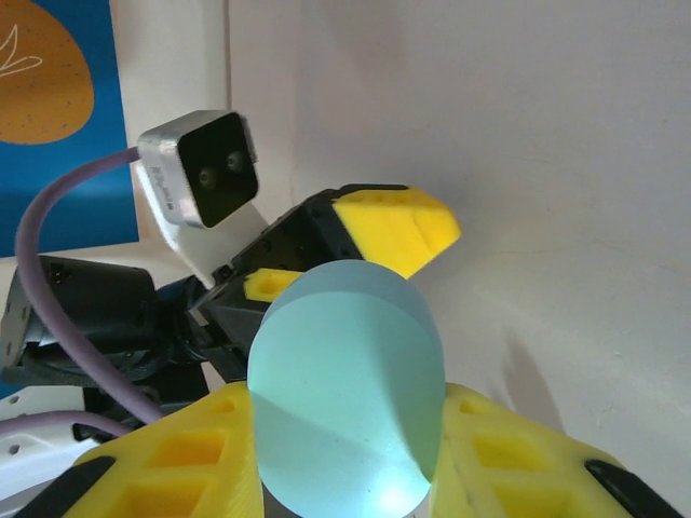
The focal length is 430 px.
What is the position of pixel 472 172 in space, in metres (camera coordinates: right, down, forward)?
(0.070, -0.047, 0.230)

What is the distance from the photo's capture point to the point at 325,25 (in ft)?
1.103

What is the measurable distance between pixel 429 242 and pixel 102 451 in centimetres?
15.7

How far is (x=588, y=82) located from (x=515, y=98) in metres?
0.035

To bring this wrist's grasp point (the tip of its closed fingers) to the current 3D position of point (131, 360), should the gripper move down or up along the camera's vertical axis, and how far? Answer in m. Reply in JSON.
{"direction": "down", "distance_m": 0.021}

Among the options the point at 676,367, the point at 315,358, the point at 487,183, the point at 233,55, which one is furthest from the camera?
the point at 233,55

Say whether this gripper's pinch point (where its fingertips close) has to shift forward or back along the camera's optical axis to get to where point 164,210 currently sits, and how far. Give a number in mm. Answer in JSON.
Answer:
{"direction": "forward", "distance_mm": 87}

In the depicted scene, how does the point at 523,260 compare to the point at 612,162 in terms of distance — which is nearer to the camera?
the point at 612,162

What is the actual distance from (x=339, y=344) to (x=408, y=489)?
0.032 m

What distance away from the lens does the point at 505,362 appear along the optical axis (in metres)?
0.229

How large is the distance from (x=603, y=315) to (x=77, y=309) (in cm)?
23.8

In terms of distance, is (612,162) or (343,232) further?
(343,232)

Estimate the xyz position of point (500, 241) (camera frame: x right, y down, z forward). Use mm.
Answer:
(82, -9, 221)

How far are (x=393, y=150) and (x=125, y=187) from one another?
17.89 inches

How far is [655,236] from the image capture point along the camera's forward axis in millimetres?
158

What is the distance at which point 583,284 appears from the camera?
18.5cm

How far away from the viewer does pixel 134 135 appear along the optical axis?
0.569 meters

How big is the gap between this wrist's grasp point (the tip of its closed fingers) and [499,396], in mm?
172

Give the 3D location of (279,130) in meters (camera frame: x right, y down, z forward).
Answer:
(-0.067, -0.135, 0.444)

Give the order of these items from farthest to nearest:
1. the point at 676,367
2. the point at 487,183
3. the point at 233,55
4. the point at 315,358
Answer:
the point at 233,55 → the point at 487,183 → the point at 676,367 → the point at 315,358

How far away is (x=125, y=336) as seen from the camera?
8.52 inches

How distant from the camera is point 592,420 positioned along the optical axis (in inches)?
7.53

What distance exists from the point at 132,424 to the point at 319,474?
227 millimetres

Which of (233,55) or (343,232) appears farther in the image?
(233,55)

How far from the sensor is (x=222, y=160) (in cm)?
18.3

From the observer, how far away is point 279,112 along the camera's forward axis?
1.434ft

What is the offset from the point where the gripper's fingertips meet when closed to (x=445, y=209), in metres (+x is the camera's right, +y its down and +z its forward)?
(0.044, -0.056, 0.095)
